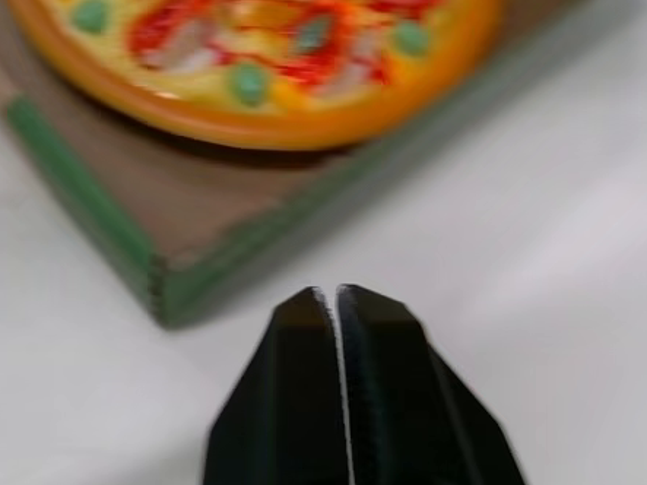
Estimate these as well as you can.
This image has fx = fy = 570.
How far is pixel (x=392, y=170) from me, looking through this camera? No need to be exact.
7 in.
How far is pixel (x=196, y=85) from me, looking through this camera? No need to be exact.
6 in.
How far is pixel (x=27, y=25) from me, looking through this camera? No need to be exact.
6 in.
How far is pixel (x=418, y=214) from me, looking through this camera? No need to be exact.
7 in.
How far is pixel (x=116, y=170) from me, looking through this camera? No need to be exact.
6 in.
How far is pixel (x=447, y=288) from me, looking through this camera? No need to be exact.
7 in.
